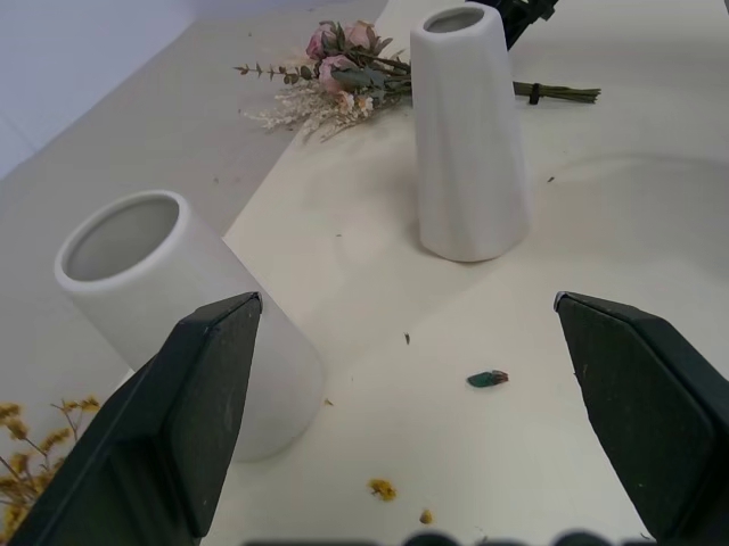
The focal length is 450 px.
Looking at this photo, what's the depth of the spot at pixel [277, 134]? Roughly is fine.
48cm
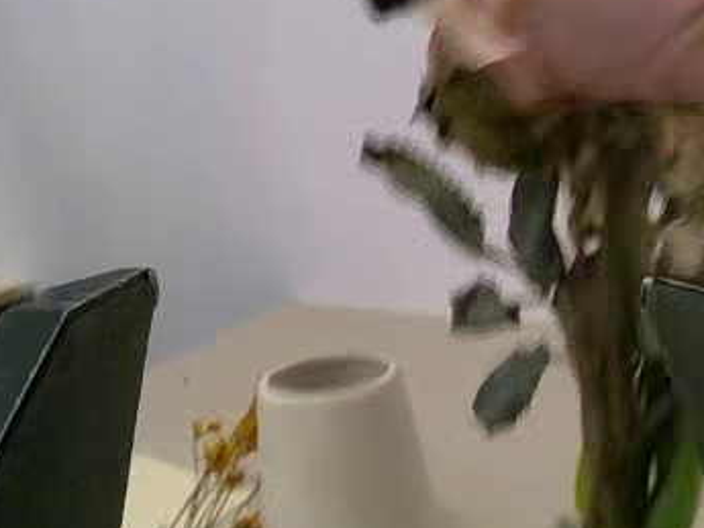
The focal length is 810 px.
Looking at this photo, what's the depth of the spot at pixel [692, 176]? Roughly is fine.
13cm
